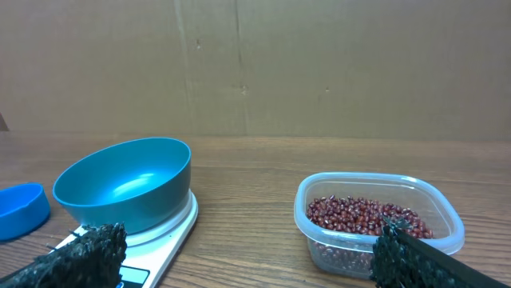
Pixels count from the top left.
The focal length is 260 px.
Which way must the deep blue bowl at [124, 185] move, left or right in the image, to line up with the gripper?
a: right
b: left
a

To back off from the white scale at [155, 244], should the gripper slide right or left?
a: right
b: left
a

Take the deep blue bowl at [124, 185] as the reference point: in the frame, is the white scale at [155, 244] up or down from it?
a: up
b: down
b

In the direction the gripper is pointing, would moving 10 centimetres leave the fingertips short of the white scale at [155, 244]?
a: Yes
b: No
a

